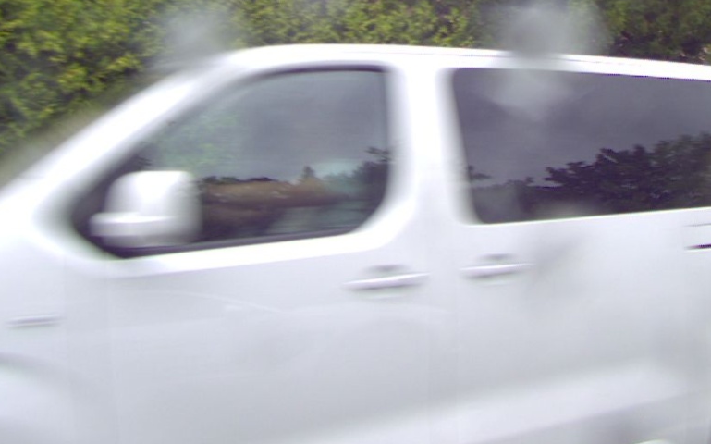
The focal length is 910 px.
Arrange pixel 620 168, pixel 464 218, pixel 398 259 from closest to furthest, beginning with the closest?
1. pixel 398 259
2. pixel 464 218
3. pixel 620 168

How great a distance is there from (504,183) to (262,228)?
983 millimetres

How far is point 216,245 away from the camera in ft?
9.10

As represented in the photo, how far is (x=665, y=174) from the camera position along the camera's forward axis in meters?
3.54

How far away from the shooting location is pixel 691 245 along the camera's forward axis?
3.66 meters

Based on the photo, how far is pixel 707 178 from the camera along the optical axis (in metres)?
3.77

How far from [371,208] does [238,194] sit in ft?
1.37

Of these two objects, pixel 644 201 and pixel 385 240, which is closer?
pixel 385 240

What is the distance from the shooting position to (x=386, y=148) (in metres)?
2.96

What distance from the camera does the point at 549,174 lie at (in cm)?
338

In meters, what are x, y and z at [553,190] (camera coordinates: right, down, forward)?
(0.74, -0.12, 3.36)

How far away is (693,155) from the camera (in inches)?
143

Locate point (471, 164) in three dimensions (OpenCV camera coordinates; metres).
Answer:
(0.43, -0.21, 3.37)

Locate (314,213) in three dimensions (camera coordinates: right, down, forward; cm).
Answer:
(-12, -3, 275)

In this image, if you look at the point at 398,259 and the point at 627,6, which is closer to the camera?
the point at 398,259

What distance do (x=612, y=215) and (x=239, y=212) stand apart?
4.93 feet

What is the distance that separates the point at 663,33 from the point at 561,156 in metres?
10.2

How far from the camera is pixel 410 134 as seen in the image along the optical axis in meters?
3.25

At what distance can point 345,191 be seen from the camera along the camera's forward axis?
2748 mm

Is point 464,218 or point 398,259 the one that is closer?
point 398,259

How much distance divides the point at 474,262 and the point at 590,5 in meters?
7.36

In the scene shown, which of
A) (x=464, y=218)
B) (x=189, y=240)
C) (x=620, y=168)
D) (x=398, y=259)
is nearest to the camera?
(x=189, y=240)

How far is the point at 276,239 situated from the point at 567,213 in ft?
3.77
